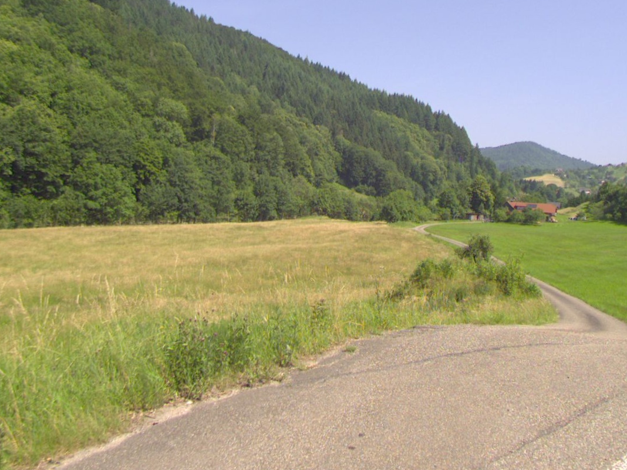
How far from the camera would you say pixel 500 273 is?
139ft

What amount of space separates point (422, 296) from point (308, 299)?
14.7 m

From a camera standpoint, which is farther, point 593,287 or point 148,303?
point 593,287

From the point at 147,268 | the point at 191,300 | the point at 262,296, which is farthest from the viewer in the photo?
the point at 147,268

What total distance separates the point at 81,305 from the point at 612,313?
1308 inches

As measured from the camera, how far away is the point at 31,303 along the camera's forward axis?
39.3 m

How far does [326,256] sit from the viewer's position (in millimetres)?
73861

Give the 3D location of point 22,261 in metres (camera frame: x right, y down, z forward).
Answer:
(-31.65, 2.76, 62.43)

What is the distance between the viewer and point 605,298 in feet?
142

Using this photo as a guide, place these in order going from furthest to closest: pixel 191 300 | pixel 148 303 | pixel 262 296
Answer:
pixel 262 296 → pixel 191 300 → pixel 148 303

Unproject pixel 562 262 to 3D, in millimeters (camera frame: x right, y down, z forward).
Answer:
(33968, 3520, 81570)

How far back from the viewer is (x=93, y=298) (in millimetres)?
42101

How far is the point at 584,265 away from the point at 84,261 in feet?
200

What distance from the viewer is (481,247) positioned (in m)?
76.1

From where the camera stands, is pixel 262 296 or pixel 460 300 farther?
pixel 262 296

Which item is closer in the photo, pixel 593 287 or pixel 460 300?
pixel 460 300

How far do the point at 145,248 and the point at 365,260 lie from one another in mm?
30031

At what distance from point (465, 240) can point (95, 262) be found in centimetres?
4620

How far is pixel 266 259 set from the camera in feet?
223

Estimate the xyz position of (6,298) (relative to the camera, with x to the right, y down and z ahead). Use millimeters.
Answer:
(-20458, 4099, 38404)

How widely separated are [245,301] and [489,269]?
1818cm

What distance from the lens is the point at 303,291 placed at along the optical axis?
54.2 meters

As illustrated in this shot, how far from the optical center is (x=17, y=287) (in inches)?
1767
